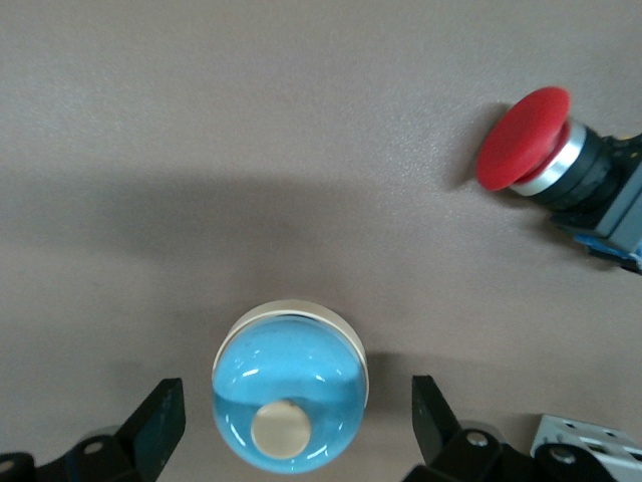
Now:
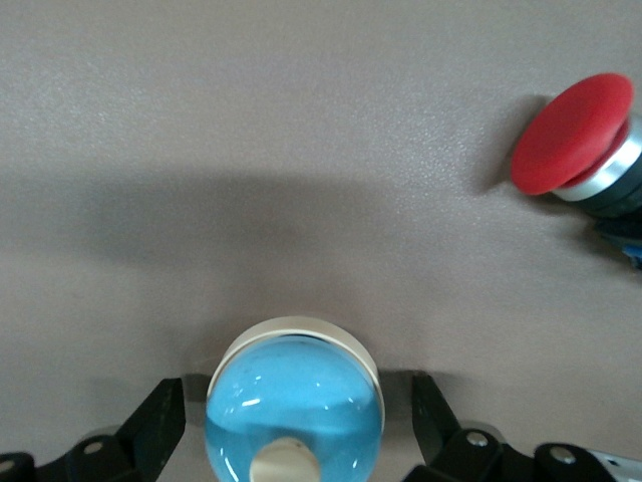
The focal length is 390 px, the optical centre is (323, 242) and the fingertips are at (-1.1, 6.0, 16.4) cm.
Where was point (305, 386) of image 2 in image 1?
[298, 358]
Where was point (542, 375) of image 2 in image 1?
[509, 350]
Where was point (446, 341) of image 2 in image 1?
[423, 321]
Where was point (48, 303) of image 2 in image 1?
[71, 291]
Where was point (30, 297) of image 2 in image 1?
[55, 286]
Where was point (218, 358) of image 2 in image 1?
[222, 337]
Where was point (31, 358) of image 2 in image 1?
[56, 340]
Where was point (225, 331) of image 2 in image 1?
[228, 314]
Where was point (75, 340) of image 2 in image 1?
[95, 324]
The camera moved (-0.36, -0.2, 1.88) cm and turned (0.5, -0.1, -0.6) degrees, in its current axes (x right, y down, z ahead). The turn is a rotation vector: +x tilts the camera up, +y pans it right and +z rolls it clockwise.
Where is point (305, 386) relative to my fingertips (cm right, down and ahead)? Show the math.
In image 1: (298, 358)
Lens distortion: small
Corrected for the turn = (298, 358) rotated by (-0.5, 0.1, 0.6) degrees = (297, 361)
Shift in y = 361 − 386 = -25 px
Pixels from centre = 361 − 242 = 119 px
Depth = (focal length × move down − pixels from centre × move ahead) ÷ shift = (390 × (-0.2) − 119 × 1.88) ÷ (-25) = (-78 − 223.72) ÷ (-25) = -301.72 ÷ (-25) = 12.1 cm
Right of the camera = (x − centre x) × depth ÷ focal length = (305 − 323) × 12.1 ÷ 390 = -0.6 cm
Down from the camera = (y − centre y) × depth ÷ focal length = (386 − 242) × 12.1 ÷ 390 = 4.5 cm
From the fingertips = (right, down, depth) − fingertips = (-0.6, 4.5, 12.1) − (-1.1, 6.0, 16.4) = (0.5, -1.5, -4.3) cm
Would the fingertips close on that exact spot? no
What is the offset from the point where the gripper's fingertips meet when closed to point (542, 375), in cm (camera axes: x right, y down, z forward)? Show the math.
In image 1: (509, 350)
Lens distortion: small
Corrected for the turn = (509, 350) rotated by (-0.5, 0.1, 0.6) degrees = (509, 356)
Shift in x = 509 − 542 = -33 px
Pixels from centre = 509 − 323 = 186 px
Depth = (focal length × move right − pixels from centre × move ahead) ÷ shift = (390 × (-0.36) − 186 × 1.88) ÷ (-33) = (-140.4 − 349.68) ÷ (-33) = -490.08 ÷ (-33) = 14.9 cm
Right of the camera = (x − centre x) × depth ÷ focal length = (542 − 323) × 14.9 ÷ 390 = 8.4 cm
Down from the camera = (y − centre y) × depth ÷ focal length = (375 − 242) × 14.9 ÷ 390 = 5.1 cm
From the fingertips = (right, down, depth) − fingertips = (8.4, 5.1, 14.9) − (-1.1, 6.0, 16.4) = (9.5, -0.9, -1.5) cm
Would the fingertips close on that exact spot? no
